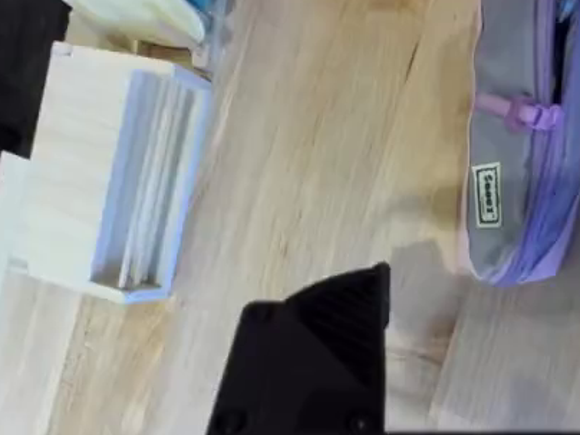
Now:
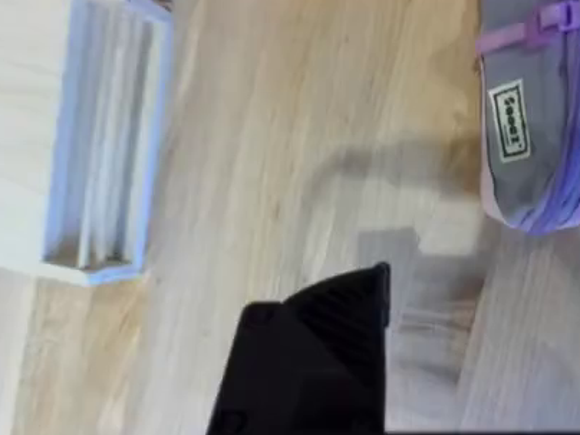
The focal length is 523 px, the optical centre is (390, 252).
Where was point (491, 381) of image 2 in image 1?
[458, 409]
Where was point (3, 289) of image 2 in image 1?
[53, 301]
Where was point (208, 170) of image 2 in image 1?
[231, 212]
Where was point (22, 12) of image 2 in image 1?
[92, 80]
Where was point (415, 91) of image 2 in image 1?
[406, 156]
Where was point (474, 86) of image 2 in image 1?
[455, 156]
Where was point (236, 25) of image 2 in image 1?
[262, 94]
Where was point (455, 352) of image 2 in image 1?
[428, 382]
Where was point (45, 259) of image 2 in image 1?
[92, 279]
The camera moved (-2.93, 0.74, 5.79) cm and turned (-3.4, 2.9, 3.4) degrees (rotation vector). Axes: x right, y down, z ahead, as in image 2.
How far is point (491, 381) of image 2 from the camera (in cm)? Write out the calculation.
In image 1: (458, 409)
Lens distortion: small
With the camera's turn undone = (458, 409) rotated by (3.4, -2.9, -3.4) degrees = (438, 372)
Parallax in x = 438 - 491 = -53 px
Pixels from centre = 438 - 390 = 48 px
Depth = (focal length * move right - pixels from centre * move ahead) / parallax = (523 * (-2.93) - 48 * 5.79) / (-53) = (-1532.39 - 277.92) / (-53) = -1810.31 / (-53) = 34.2 cm
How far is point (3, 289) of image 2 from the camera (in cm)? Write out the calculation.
In image 1: (53, 301)
Lens distortion: small
With the camera's turn undone = (53, 301) rotated by (3.4, -2.9, -3.4) degrees = (19, 292)
Parallax in x = 19 - 3 = 16 px
Pixels from centre = 19 - 390 = -371 px
Depth = (focal length * move right - pixels from centre * move ahead) / parallax = (523 * (-2.93) - (-371) * 5.79) / 16 = (-1532.39 - (-2148.09)) / 16 = 615.7 / 16 = 38.5 cm
